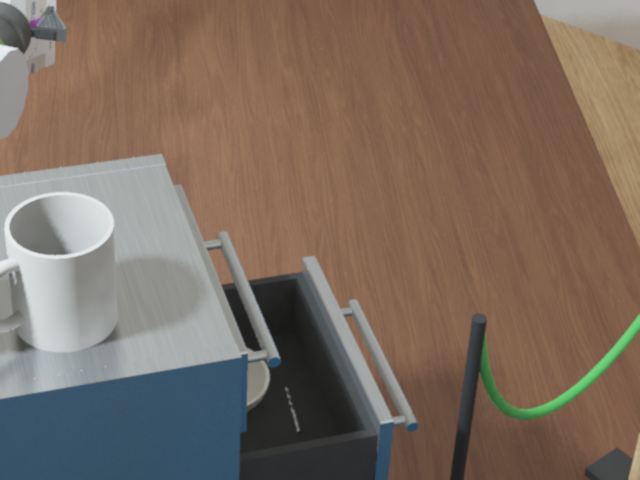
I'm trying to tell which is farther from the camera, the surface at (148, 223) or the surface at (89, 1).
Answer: The surface at (89, 1)
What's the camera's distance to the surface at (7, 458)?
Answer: About 118 cm
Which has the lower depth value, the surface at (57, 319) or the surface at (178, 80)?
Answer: The surface at (57, 319)
